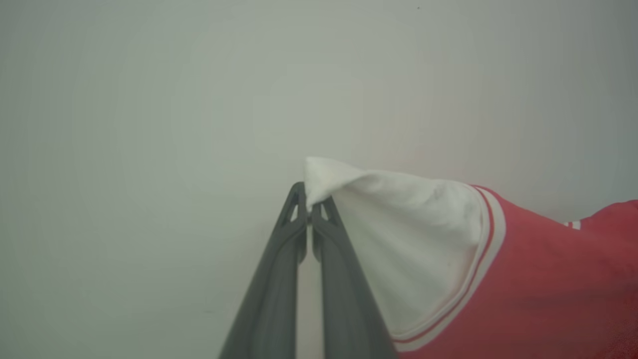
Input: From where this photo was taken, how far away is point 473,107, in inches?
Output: I'd estimate 10.3 inches.
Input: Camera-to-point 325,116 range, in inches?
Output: It's about 9.4 inches away.
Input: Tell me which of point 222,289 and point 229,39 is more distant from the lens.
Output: Looks like point 222,289.
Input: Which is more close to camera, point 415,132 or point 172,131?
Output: Point 172,131 is closer.
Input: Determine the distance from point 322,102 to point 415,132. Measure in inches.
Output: Around 4.1 inches.
